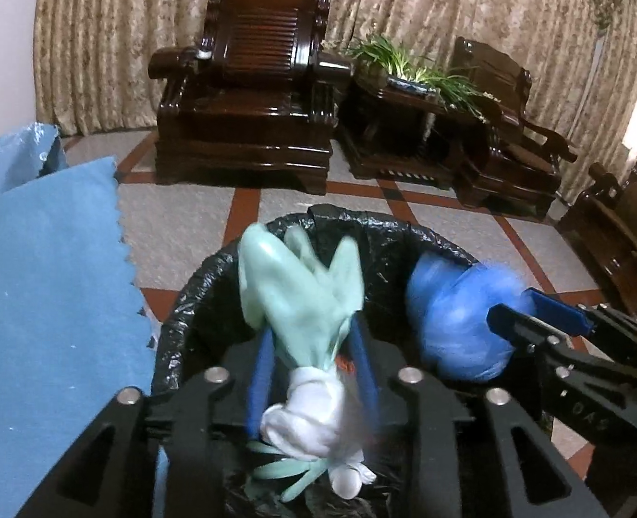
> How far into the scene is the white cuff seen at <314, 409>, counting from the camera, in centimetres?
9.8
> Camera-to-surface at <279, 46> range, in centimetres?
134.4
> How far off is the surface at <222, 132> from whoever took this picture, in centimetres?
110.6
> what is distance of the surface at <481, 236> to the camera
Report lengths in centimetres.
134.4
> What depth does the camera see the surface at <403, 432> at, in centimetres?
6.7
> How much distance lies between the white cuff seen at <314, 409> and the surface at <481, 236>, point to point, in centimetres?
150.7
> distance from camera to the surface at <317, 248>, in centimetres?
30.2
